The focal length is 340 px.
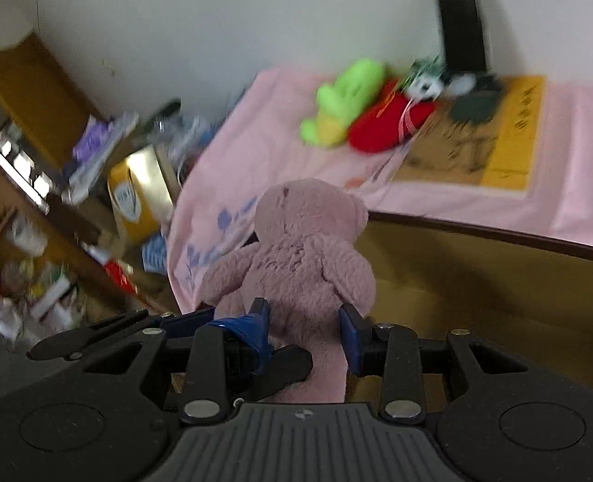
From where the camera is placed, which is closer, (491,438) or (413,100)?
(491,438)

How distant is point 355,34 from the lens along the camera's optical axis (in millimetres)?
521

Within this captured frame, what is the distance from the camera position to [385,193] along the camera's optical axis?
411 millimetres

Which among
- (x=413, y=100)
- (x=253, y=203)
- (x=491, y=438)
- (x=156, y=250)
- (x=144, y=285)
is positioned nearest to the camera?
(x=491, y=438)

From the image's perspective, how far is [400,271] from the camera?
0.30 meters

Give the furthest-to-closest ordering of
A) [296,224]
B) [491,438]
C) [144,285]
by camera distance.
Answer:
[144,285]
[296,224]
[491,438]

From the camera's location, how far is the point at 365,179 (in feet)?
1.55

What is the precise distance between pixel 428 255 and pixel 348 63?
48.5 cm

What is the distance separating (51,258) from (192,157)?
66.63 inches

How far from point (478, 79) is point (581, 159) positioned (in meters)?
0.21

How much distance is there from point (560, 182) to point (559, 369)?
0.632 feet

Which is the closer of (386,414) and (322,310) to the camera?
(386,414)

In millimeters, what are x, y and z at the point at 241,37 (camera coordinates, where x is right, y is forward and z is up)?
(-128, 676, 461)

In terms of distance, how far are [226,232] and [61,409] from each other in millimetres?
534

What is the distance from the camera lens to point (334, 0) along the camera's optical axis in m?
0.48

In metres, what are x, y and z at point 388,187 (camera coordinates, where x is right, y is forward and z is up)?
(0.115, 0.412, 0.066)

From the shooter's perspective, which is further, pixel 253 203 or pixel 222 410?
pixel 253 203

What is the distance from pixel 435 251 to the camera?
0.796 ft

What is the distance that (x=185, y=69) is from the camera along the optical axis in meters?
0.91

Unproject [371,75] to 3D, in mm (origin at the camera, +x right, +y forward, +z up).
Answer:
(124, 516, 276)

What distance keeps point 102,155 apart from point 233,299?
0.97 metres

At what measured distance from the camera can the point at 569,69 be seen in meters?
0.32

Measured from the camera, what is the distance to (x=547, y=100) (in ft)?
1.11
